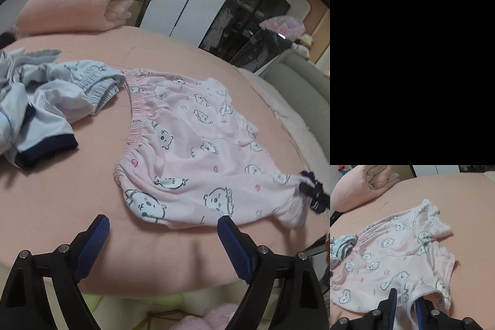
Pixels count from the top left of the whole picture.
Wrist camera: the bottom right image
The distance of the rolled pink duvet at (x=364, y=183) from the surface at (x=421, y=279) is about 87.3 centimetres.
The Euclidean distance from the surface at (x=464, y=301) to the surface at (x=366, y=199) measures 100.2 centimetres.
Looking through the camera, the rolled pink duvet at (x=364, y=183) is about 70.9 centimetres away.
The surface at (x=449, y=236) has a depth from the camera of 27.4 centimetres.
